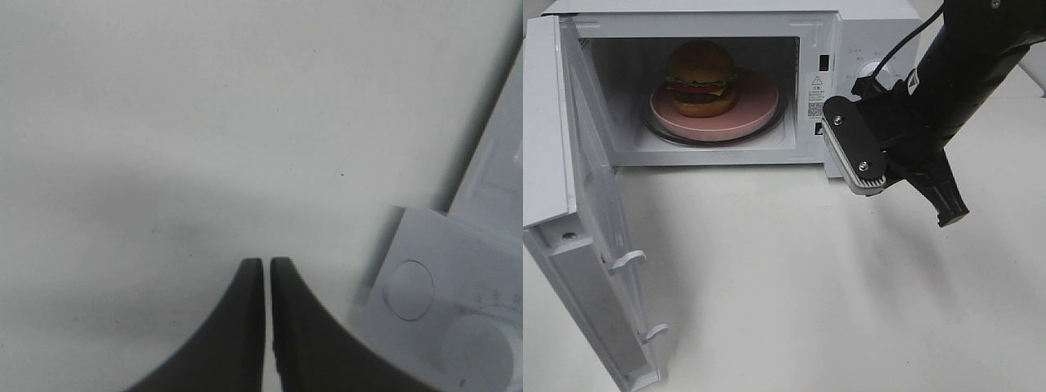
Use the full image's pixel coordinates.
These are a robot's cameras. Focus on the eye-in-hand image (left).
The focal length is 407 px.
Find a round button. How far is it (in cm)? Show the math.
Location: (412, 286)
Edge pixels: (394, 311), (426, 270)
Size in pixels = √((426 - 394)² + (311 - 270)²) = 52 px
Actual size ≈ 3.1 cm
Depth = focal length × actual size / size in pixels = 407 × 3.1 / 52 = 24.3 cm
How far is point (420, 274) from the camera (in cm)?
23.1
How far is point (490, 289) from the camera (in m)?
0.196
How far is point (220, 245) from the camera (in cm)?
24.2
